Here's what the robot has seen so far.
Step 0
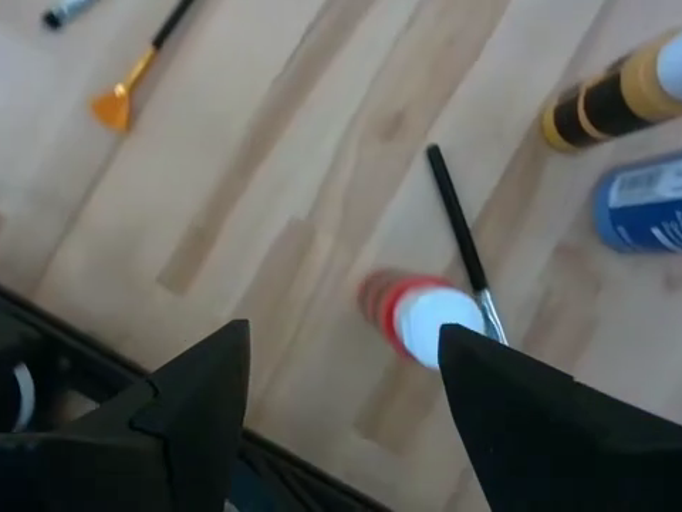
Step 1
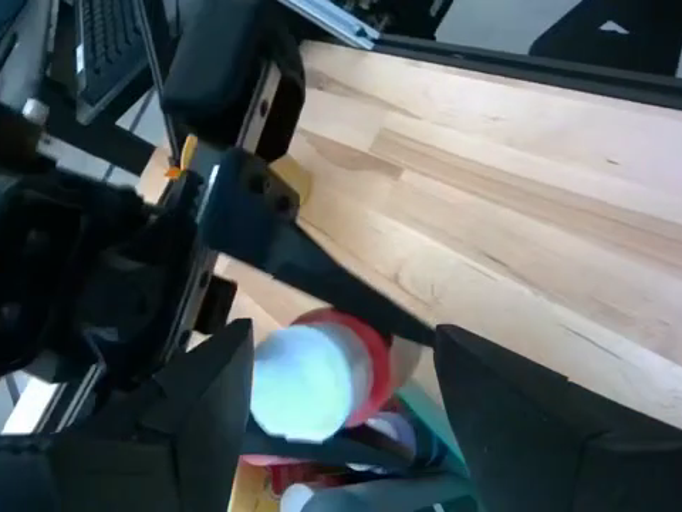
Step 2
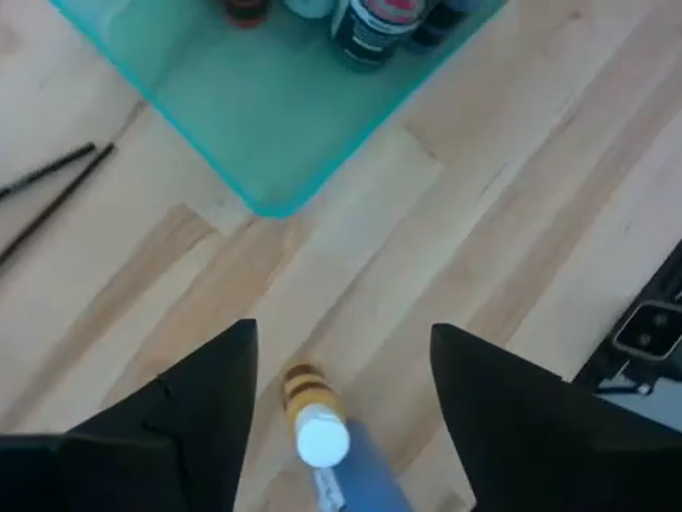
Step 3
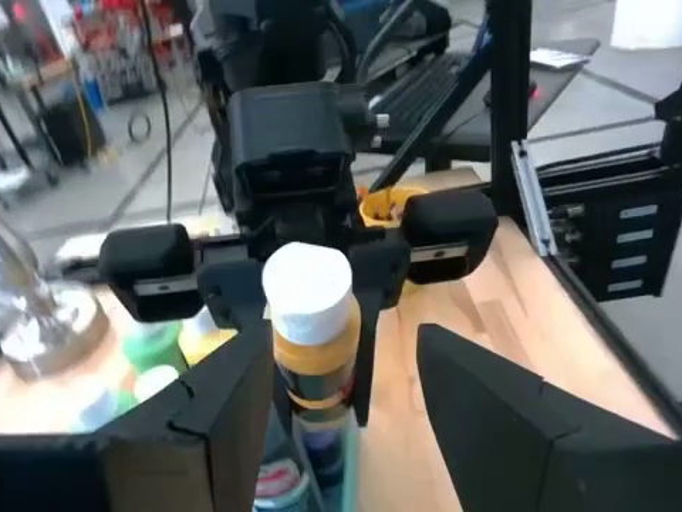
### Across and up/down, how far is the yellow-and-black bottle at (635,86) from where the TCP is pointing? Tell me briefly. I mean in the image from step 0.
I'd say 0.121 metres right and 0.059 metres up.

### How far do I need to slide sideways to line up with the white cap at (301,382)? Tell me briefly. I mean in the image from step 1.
Close to 0.010 metres left.

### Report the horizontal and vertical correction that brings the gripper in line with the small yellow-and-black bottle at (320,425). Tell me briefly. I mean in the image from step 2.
Jog 0.002 metres left and 0.103 metres down.

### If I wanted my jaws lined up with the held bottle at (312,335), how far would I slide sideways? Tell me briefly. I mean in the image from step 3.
That's 0.008 metres left.

